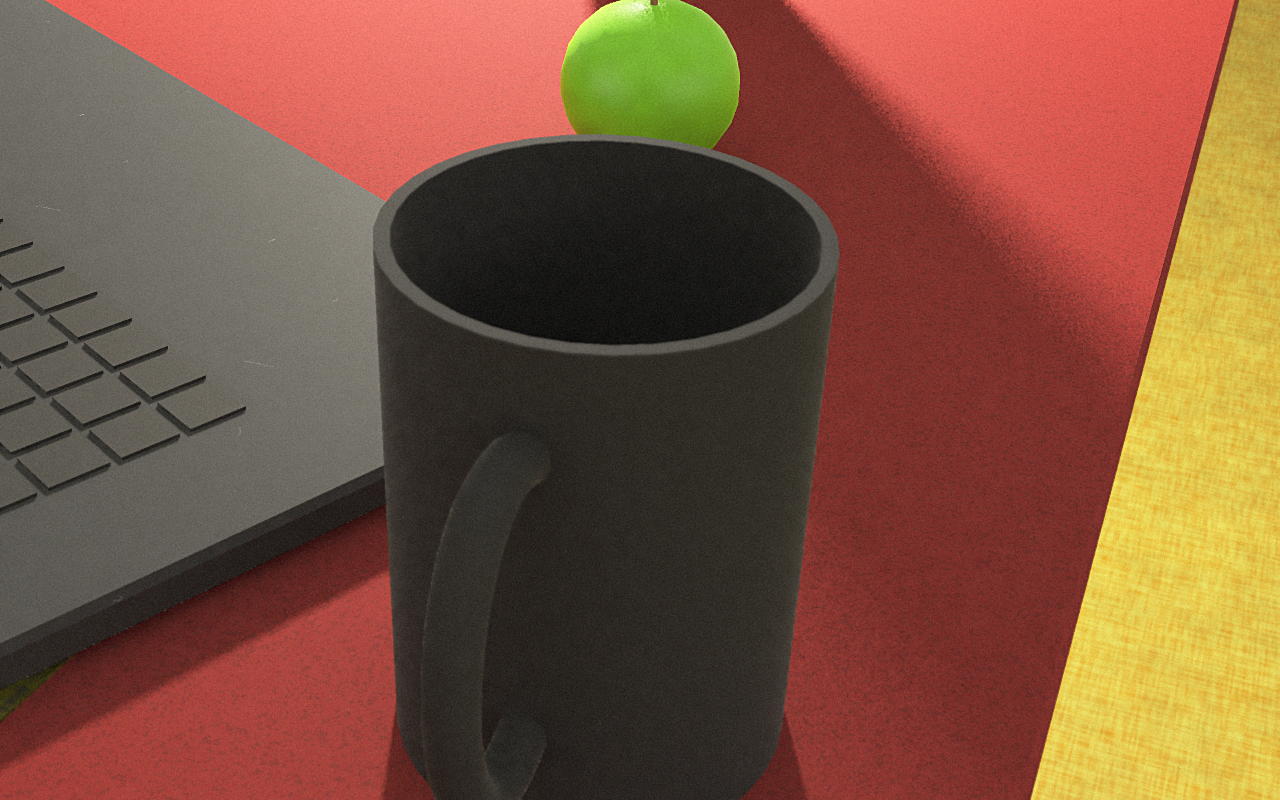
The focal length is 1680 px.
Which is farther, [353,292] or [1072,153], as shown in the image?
[1072,153]

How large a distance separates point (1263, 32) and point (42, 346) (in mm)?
2336

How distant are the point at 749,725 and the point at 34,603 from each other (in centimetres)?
15.7

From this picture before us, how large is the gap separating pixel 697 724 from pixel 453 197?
0.112m

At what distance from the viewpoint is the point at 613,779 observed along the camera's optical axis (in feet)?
1.052

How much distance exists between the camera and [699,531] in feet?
0.959

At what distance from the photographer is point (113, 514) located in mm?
391

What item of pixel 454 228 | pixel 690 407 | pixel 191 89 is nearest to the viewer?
pixel 690 407

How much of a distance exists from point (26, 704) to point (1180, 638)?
1.123 metres

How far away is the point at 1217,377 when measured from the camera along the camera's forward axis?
1653 mm

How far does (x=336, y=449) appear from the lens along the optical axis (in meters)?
0.417

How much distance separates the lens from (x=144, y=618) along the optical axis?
1.234 ft

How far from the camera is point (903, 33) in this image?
70.5cm

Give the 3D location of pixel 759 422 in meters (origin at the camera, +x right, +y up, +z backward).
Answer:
(0.020, -0.004, -0.287)

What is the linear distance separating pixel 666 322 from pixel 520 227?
0.038 metres

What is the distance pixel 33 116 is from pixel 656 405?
0.375 metres

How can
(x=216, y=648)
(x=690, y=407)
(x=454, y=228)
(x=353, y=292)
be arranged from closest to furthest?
(x=690, y=407)
(x=454, y=228)
(x=216, y=648)
(x=353, y=292)

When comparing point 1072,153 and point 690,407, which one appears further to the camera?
point 1072,153

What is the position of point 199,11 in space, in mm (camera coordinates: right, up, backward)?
(-181, 160, -692)

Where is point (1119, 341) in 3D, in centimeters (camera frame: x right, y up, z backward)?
(14.3, 1.7, -50.2)

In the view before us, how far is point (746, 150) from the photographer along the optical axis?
1.977ft

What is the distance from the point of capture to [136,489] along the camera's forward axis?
1.311ft

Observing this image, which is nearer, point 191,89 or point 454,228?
point 454,228
